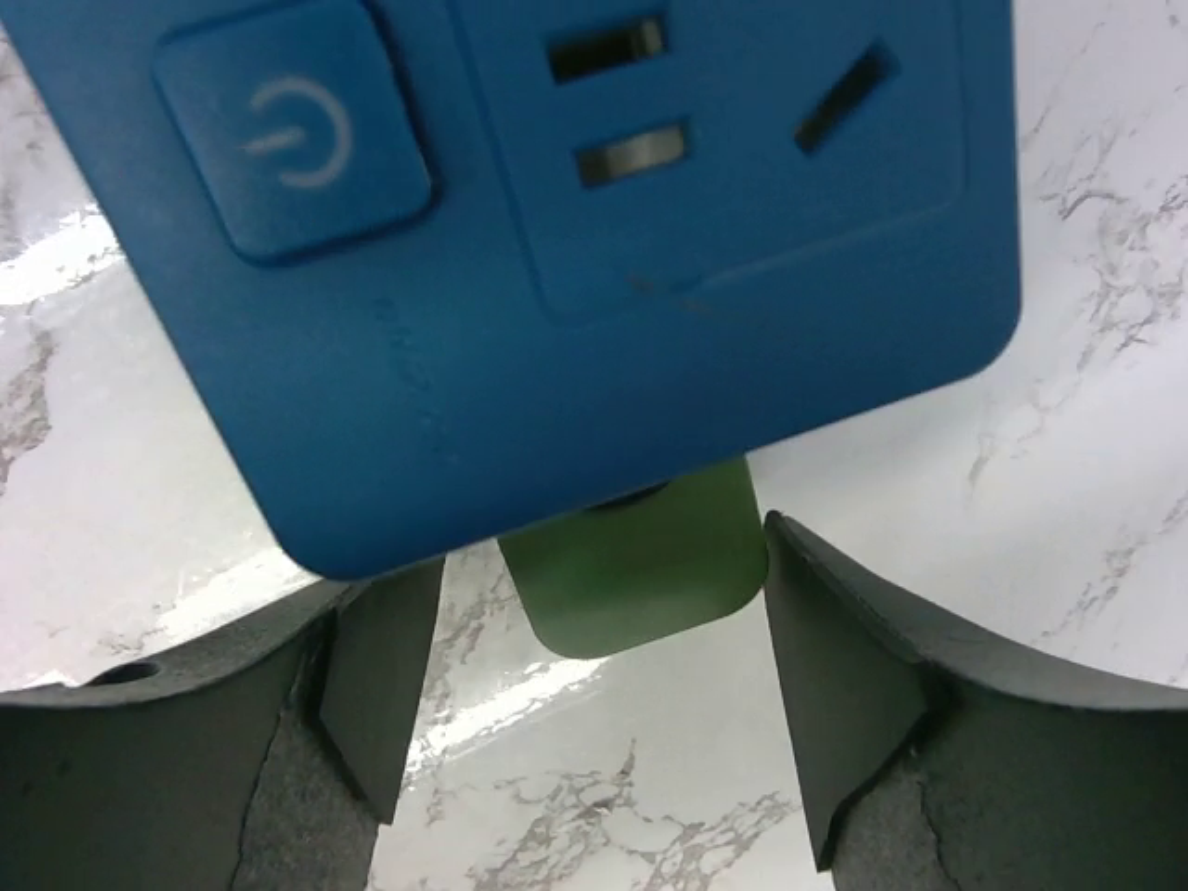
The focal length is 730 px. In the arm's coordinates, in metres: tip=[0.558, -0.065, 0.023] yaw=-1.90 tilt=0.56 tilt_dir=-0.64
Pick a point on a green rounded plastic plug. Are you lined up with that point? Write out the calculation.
Green rounded plastic plug: at (641, 557)
Spot straight below the gripper: (596, 539)
Gap right in the picture ≈ 0.004 m
Gap up in the picture ≈ 0.008 m (measured in the arm's xy plane; from this camera angle, the point appears below the landing spot)
Picture right, in the arm's axes = (cos(yaw), sin(yaw)) = (cos(-1.90), sin(-1.90)) = (-0.323, -0.946)
Picture up, in the arm's axes = (-sin(yaw), cos(yaw)) = (0.946, -0.323)
Move = gap right × picture right + gap up × picture up = 0.004 × (-0.323, -0.946) + 0.008 × (0.946, -0.323) = (0.006, -0.006) m
New position = tip + move = (0.558, -0.065) + (0.006, -0.006) = (0.564, -0.071) m
Distance to move = √(0.006² + (-0.006)²) = 0.008 m
Lined up (within 0.02 m)? 0.008 < 0.02, so yes
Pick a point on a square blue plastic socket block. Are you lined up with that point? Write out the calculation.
Square blue plastic socket block: at (557, 279)
Spot straight below the gripper: (596, 539)
Gap right in the picture ≈ -0.017 m
Gap up in the picture ≈ 0.062 m
Picture right, in the arm's axes = (cos(yaw), sin(yaw)) = (cos(-1.90), sin(-1.90)) = (-0.323, -0.946)
Picture up, in the arm's axes = (-sin(yaw), cos(yaw)) = (0.946, -0.323)
Move = gap right × picture right + gap up × picture up = -0.017 × (-0.323, -0.946) + 0.062 × (0.946, -0.323) = (0.064, -0.004) m
New position = tip + move = (0.558, -0.065) + (0.064, -0.004) = (0.622, -0.069) m
Distance to move = √(0.064² + (-0.004)²) = 0.064 m
Lined up (within 0.02 m)? 0.064 ≥ 0.02, so no
